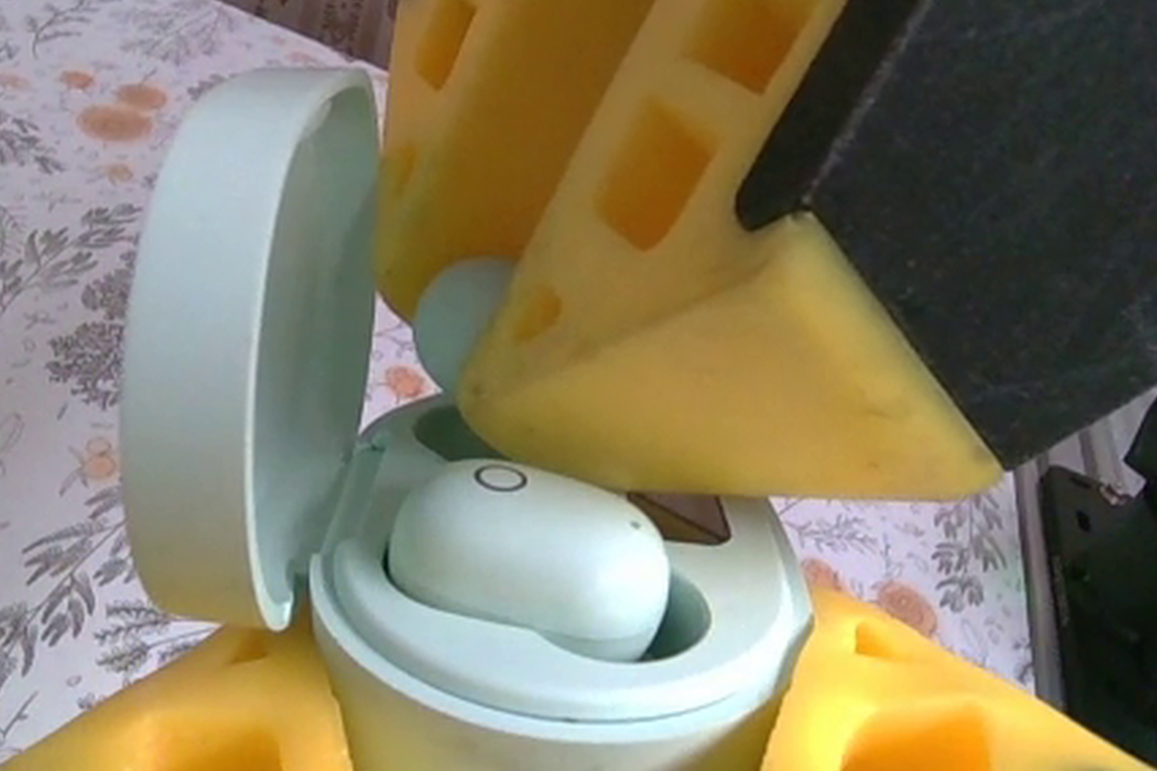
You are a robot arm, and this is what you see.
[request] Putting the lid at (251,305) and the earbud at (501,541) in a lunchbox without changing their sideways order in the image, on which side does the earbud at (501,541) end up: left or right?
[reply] right
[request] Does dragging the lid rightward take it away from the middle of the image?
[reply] no
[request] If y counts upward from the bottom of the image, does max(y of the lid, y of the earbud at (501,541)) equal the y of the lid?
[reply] yes
